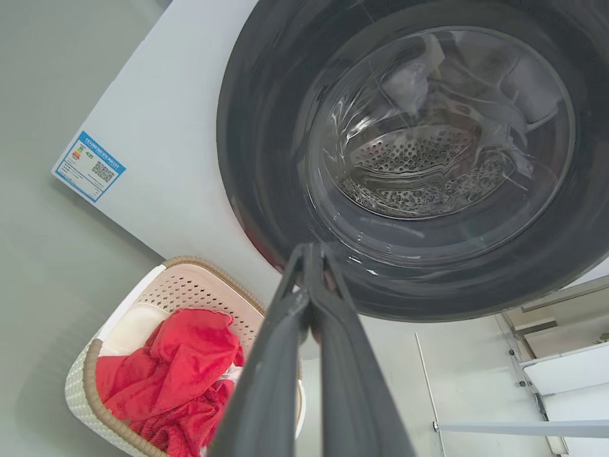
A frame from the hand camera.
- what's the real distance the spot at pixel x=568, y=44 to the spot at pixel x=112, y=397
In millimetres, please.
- ~615 mm
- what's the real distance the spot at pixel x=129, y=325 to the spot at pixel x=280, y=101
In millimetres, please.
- ~394 mm
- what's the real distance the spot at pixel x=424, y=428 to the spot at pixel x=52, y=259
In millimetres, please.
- ~1241 mm
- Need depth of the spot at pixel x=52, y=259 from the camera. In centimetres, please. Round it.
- ~44 cm
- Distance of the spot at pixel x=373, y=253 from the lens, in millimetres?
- ~455 mm
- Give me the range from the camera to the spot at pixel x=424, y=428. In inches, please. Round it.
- ~42 in
